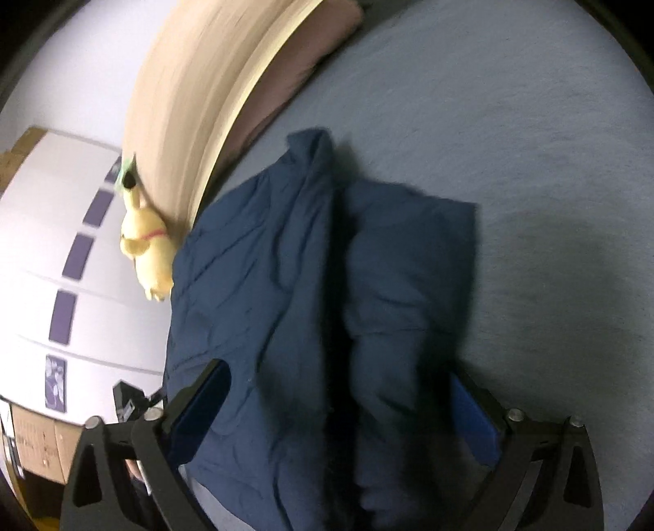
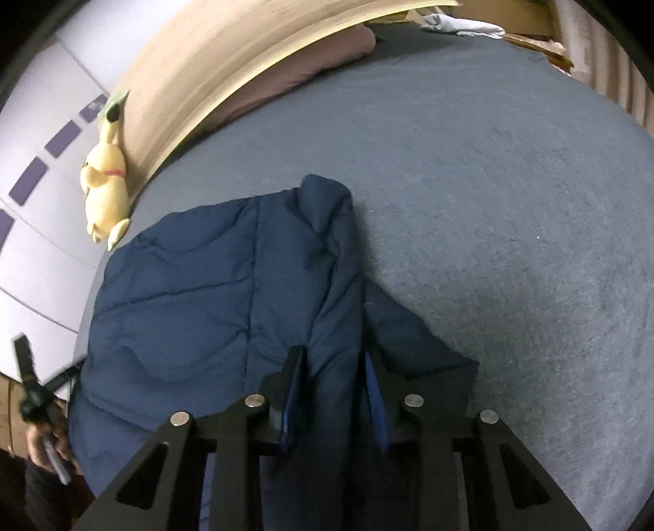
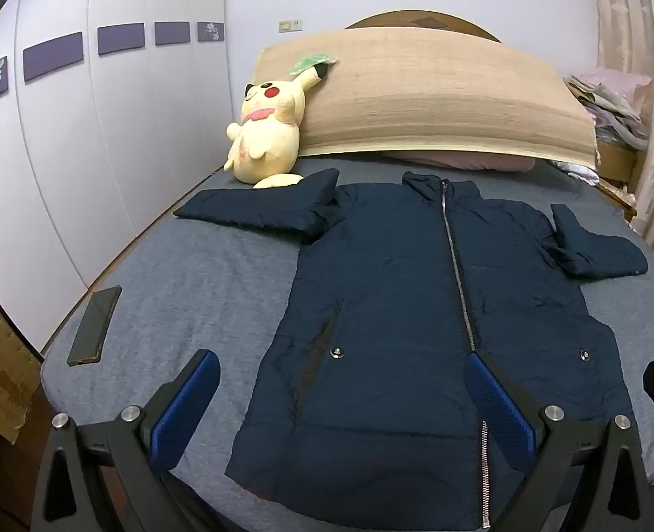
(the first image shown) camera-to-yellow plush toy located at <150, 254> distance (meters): 0.511
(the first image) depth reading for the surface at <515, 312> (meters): 0.083
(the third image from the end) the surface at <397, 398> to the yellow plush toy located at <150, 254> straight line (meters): 0.654
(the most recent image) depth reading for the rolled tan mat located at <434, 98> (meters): 0.638
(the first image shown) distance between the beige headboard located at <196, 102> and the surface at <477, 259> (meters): 0.502
